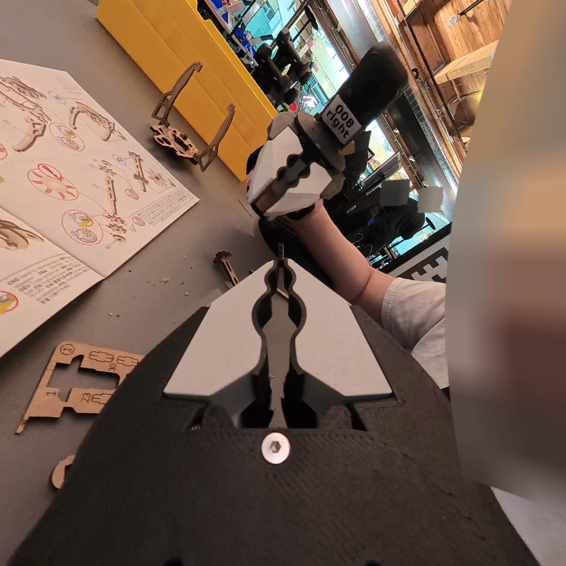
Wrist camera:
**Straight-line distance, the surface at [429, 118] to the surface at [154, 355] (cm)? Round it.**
approx. 675 centimeters

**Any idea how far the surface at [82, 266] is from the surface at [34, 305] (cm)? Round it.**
approx. 4 centimeters

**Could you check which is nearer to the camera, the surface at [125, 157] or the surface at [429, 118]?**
the surface at [125, 157]

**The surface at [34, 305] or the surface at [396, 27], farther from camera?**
the surface at [396, 27]

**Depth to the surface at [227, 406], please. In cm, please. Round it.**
approx. 7 centimeters

